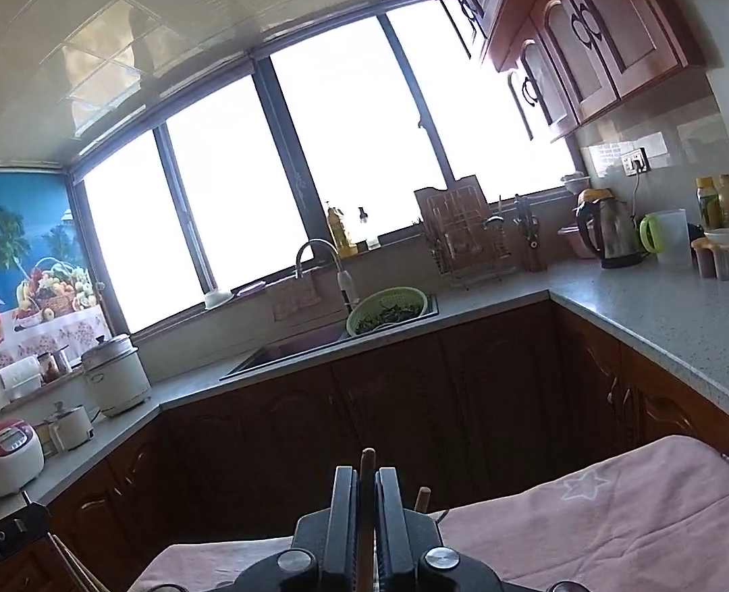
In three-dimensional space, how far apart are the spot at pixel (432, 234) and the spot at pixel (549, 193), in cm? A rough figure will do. 57 cm
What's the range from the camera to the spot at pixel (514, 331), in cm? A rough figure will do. 110 cm
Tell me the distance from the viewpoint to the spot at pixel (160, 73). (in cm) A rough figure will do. 163 cm
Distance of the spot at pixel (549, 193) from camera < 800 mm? no
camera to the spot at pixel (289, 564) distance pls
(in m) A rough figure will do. 0.07 m
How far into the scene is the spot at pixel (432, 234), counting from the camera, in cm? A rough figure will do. 146 cm
